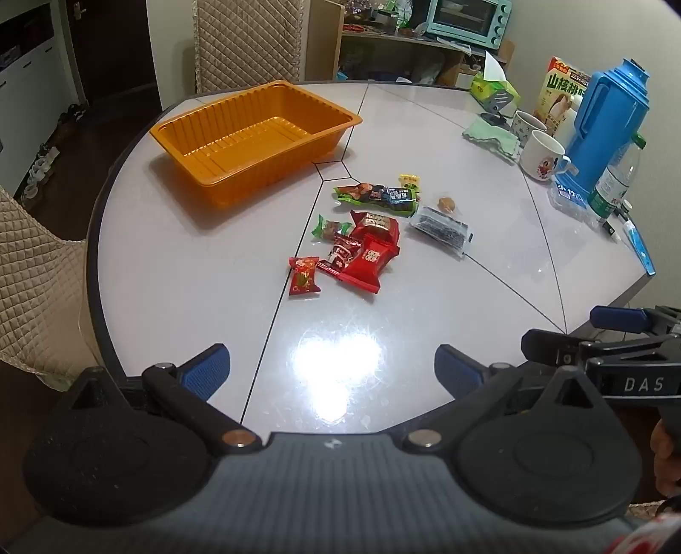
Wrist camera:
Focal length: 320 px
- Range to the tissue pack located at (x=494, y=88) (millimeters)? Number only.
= 670
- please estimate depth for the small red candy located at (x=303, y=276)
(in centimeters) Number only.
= 33.2
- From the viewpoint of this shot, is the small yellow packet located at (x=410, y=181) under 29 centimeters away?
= No
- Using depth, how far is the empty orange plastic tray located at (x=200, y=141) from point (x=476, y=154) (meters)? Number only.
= 0.524
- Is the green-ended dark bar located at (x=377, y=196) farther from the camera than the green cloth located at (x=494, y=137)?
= No
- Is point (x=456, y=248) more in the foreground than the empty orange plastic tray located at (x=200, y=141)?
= Yes
